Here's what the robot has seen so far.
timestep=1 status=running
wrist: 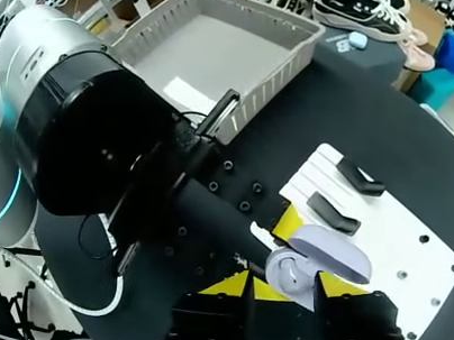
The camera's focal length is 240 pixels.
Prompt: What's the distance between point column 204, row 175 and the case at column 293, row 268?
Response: 2.7 in

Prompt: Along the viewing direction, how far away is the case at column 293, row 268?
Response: 4.2 in

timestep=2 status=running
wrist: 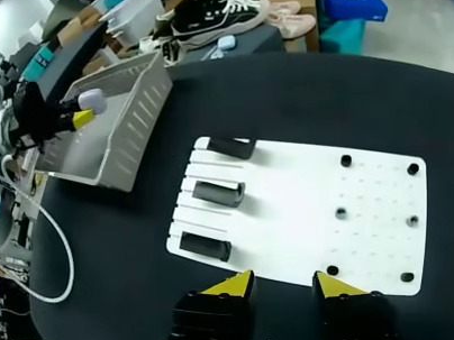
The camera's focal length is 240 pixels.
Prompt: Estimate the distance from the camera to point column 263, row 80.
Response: 13.7 in

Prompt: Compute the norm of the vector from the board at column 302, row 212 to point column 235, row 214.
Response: 3.0 in

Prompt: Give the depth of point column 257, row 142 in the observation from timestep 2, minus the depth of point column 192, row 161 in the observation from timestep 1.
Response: 6.7 in

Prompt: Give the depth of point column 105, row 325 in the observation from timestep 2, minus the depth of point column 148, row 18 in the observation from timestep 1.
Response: -4.8 in

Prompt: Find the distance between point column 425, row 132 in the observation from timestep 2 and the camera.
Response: 8.7 in

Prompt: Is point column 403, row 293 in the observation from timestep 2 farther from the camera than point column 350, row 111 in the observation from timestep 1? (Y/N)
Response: N

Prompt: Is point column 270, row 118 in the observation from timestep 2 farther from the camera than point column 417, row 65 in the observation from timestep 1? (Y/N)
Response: N

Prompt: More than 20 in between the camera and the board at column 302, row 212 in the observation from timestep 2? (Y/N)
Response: N

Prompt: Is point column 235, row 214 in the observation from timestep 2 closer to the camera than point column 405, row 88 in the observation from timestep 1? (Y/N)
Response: Y

